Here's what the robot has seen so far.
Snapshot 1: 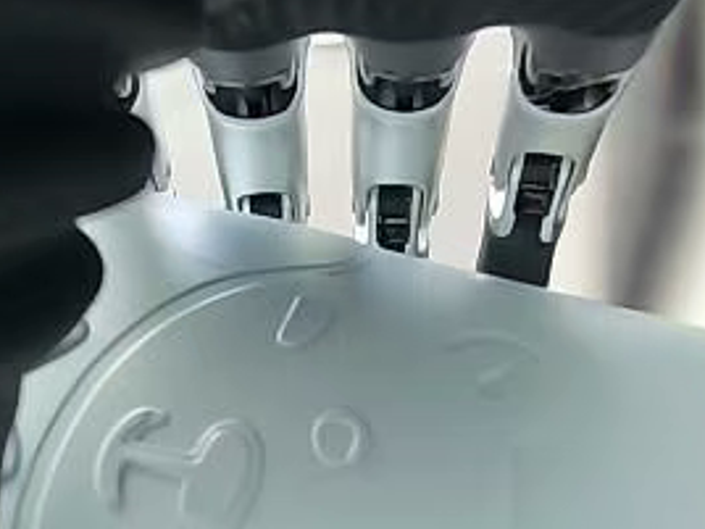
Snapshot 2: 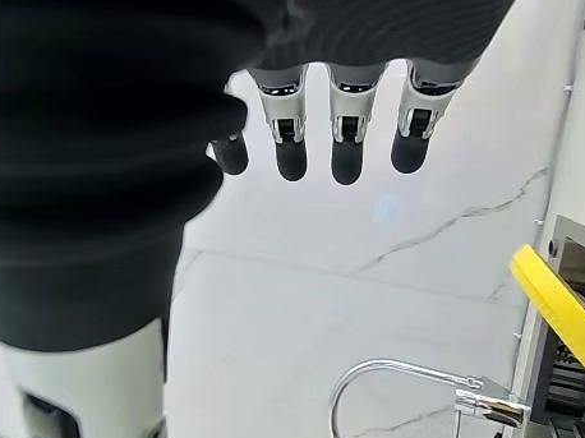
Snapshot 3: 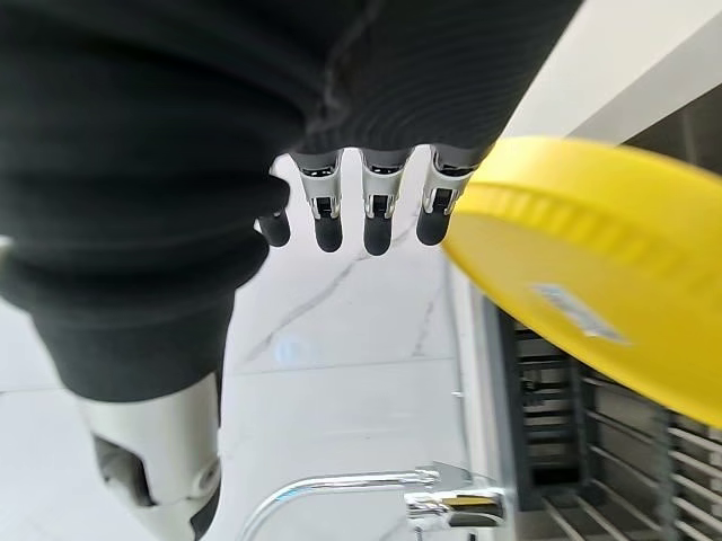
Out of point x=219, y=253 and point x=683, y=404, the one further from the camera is point x=683, y=404.
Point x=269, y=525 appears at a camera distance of 51.0 centimeters.
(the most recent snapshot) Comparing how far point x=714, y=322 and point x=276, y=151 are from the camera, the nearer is point x=276, y=151.
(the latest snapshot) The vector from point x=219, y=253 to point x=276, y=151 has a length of 2.0 centimeters.
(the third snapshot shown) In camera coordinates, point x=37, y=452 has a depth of 53.0 centimeters.
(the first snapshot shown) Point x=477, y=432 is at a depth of 9.7 centimeters.
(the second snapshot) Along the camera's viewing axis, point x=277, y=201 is 82.4 centimeters out.
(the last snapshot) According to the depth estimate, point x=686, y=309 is 12.7 centimeters from the camera.
